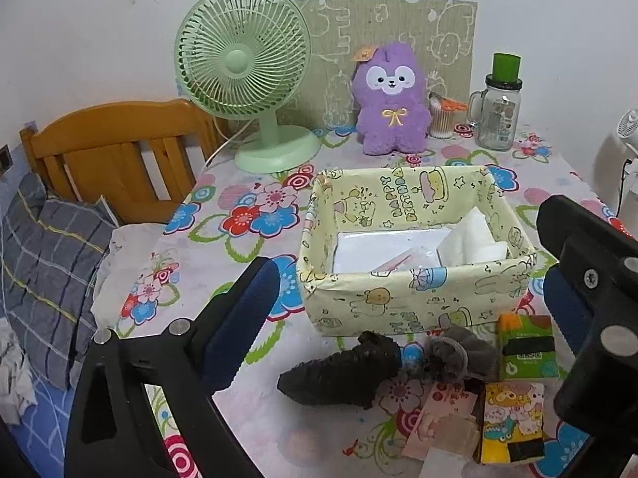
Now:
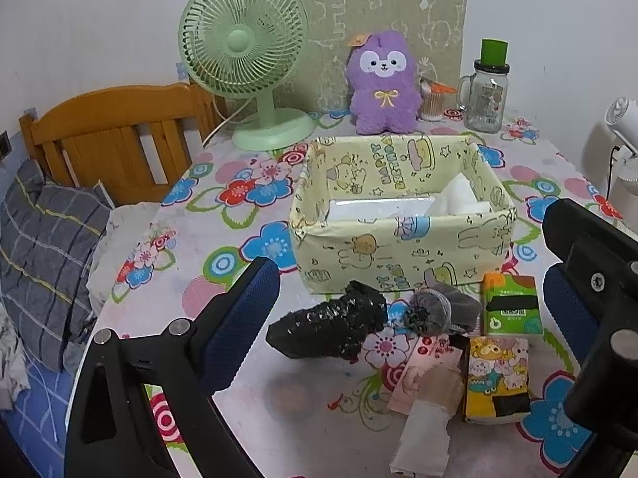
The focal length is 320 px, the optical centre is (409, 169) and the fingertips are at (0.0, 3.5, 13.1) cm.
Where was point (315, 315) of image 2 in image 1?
[327, 366]
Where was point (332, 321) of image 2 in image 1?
[345, 372]
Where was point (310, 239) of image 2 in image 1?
[320, 292]
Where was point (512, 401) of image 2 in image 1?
[527, 446]
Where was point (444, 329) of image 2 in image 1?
[459, 377]
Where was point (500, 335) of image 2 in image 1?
[516, 381]
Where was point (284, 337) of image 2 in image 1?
[296, 386]
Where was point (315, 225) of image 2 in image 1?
[325, 279]
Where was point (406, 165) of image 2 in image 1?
[418, 197]
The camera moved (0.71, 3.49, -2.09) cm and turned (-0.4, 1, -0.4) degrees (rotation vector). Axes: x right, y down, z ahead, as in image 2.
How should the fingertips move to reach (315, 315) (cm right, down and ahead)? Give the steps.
In image 1: (327, 366)
Lens distortion: too large to triangulate
Depth ~ 22.5 cm
Right of the camera ~ -7.4 cm
Down from the camera ~ 11.6 cm
From the fingertips = (right, down, depth) - fingertips = (-7.4, 11.6, 22.5) - (0.0, 3.5, 13.1) = (-7.4, 8.1, 9.4) cm
Would the fingertips close on that exact spot? no
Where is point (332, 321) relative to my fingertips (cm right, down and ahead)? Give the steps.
In image 1: (345, 372)
Lens distortion: too large to triangulate
Depth ~ 22.6 cm
Right of the camera ~ -6.1 cm
Down from the camera ~ 12.0 cm
From the fingertips = (right, down, depth) - fingertips = (-6.1, 12.0, 22.6) - (0.0, 3.5, 13.1) = (-6.1, 8.5, 9.5) cm
Would the fingertips close on that exact spot? no
